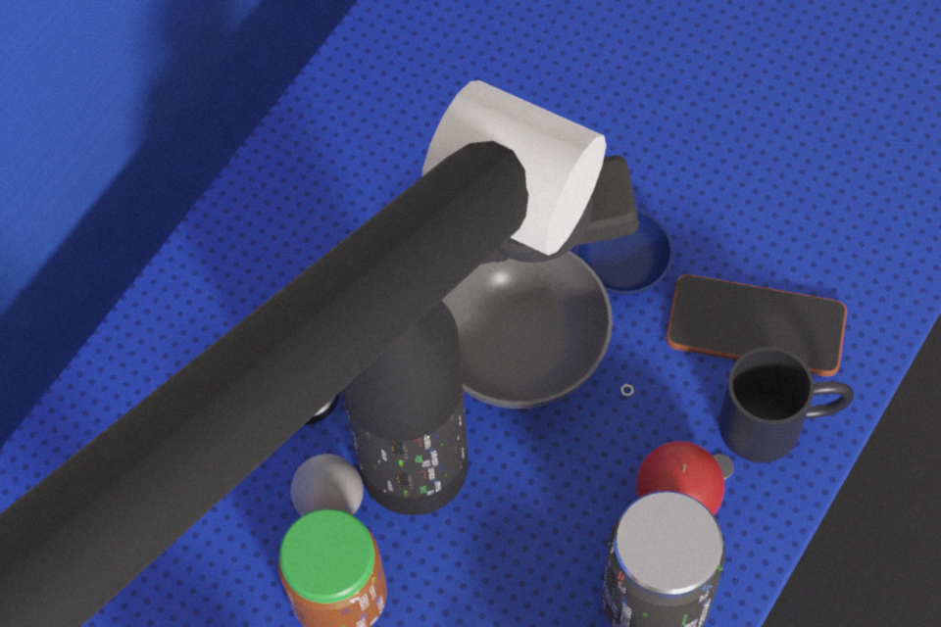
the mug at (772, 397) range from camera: 1.5 m
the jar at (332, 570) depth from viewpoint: 1.3 m
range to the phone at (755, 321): 1.5 m
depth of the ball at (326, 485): 1.4 m
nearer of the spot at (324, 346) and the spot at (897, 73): the spot at (324, 346)
